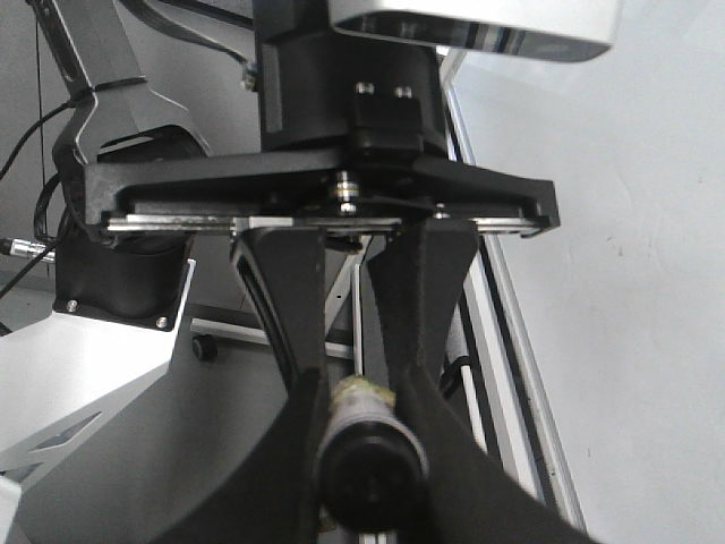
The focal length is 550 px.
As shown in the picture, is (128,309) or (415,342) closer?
(415,342)

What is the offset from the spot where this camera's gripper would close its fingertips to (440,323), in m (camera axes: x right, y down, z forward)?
(0.022, -0.012, 0.054)

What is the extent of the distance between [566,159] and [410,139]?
0.364 metres

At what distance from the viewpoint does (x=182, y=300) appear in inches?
18.14

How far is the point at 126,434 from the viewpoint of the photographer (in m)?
1.089

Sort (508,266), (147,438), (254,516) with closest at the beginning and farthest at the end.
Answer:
(254,516), (508,266), (147,438)

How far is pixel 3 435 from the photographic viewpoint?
38.5 centimetres

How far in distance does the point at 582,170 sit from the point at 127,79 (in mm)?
346

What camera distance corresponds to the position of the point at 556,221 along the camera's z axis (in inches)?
8.00

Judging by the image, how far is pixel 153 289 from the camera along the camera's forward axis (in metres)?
0.429

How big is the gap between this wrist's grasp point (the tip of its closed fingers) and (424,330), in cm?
5.6

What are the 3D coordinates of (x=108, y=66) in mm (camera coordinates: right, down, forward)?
(-164, -123, 355)

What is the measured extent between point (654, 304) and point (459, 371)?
0.851 feet

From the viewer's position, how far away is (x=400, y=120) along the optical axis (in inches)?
6.11

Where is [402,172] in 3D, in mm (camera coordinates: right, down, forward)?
(11, -26, 166)

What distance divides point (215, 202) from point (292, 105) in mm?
37

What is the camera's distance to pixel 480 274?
1.946ft

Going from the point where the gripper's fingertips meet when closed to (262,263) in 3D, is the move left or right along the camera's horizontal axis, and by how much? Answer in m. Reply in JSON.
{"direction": "left", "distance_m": 0.030}

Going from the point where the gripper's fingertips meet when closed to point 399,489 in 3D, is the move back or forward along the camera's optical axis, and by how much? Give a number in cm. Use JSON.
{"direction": "back", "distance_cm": 4.0}

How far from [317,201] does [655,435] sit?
0.904ft

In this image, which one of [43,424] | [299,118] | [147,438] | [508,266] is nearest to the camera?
[299,118]

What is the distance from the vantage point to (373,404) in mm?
94

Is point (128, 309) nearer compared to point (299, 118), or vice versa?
point (299, 118)

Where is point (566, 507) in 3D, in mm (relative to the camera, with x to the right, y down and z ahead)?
(139, 171, 389)

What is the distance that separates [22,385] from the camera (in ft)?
1.303

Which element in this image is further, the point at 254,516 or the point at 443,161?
the point at 443,161

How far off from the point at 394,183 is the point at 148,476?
105.7 cm
